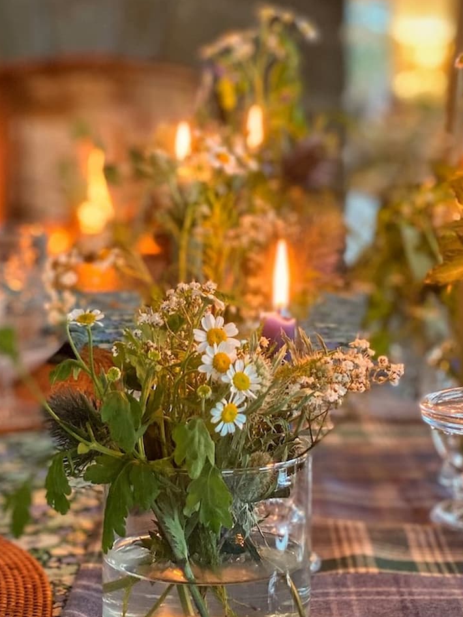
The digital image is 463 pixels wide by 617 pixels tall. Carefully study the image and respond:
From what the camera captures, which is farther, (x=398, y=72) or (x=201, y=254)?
(x=398, y=72)

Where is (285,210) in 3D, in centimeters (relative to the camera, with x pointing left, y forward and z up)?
(-5, 113, 9)

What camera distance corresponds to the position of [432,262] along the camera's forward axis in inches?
45.7

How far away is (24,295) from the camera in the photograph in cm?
132

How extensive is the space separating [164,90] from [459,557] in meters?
3.36

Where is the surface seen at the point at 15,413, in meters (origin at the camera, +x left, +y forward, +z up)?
(0.23, 1.30, -0.11)

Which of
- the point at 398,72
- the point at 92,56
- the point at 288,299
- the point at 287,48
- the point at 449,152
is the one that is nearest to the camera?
the point at 288,299

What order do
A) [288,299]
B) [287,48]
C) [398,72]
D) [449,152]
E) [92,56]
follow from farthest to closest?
[398,72] → [92,56] → [449,152] → [287,48] → [288,299]

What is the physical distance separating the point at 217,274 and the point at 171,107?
316 cm

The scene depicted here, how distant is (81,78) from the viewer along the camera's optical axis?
412 centimetres

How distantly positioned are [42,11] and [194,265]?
3.07 metres

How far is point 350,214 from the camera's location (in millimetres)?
1513

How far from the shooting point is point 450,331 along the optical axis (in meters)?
1.20

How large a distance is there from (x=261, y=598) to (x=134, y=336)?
156mm

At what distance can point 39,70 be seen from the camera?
4128 mm

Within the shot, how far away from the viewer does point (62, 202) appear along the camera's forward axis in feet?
13.7

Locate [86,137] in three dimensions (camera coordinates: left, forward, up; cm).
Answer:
(17, 145, 21)

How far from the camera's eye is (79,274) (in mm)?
999

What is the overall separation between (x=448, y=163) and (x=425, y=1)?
26.6 ft

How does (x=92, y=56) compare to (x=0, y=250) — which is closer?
(x=0, y=250)

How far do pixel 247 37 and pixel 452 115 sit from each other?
214 mm

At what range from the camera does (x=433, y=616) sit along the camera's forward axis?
74cm

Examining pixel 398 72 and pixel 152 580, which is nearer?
pixel 152 580
